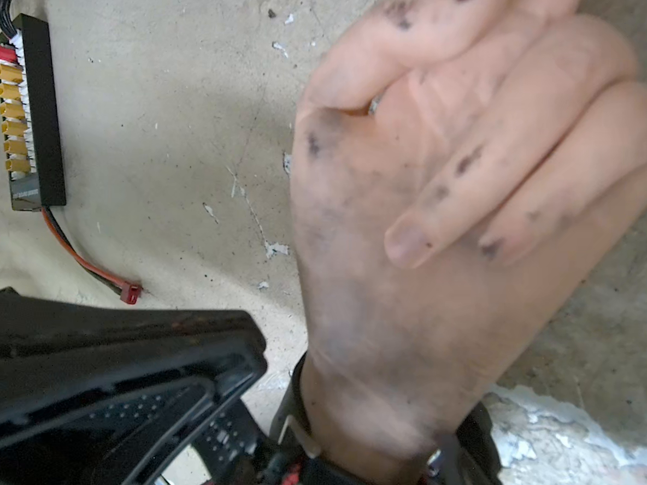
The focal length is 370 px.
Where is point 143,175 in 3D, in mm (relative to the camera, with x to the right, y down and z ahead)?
(-119, -41, 255)

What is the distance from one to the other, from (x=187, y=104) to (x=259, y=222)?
84 millimetres

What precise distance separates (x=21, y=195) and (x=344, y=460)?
14.62 inches

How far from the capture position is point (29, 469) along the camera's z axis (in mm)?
91

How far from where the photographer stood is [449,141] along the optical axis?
0.088m

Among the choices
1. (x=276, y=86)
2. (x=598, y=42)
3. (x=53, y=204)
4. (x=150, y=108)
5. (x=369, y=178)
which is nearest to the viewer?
(x=598, y=42)

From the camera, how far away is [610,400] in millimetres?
108

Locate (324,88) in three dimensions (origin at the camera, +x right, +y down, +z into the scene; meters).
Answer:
(0.001, -0.038, 0.100)

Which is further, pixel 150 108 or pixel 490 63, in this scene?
pixel 150 108

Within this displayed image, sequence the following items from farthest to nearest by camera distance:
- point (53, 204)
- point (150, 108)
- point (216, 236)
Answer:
point (53, 204)
point (150, 108)
point (216, 236)

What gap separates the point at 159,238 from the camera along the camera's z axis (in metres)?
0.249

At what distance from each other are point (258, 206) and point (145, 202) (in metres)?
0.106

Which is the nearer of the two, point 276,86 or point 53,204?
point 276,86

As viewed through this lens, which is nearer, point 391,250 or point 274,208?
point 391,250

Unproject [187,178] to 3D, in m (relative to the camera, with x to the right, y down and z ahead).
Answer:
(-0.080, -0.035, 0.227)

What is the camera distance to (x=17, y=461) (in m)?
0.089

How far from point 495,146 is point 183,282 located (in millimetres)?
209

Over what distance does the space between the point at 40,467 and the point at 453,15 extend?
137 millimetres

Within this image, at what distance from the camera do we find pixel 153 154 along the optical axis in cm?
24.7

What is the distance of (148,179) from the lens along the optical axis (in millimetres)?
252

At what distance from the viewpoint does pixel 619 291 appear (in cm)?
10.6

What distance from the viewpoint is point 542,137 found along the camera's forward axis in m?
0.070

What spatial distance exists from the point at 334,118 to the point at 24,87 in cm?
34.1
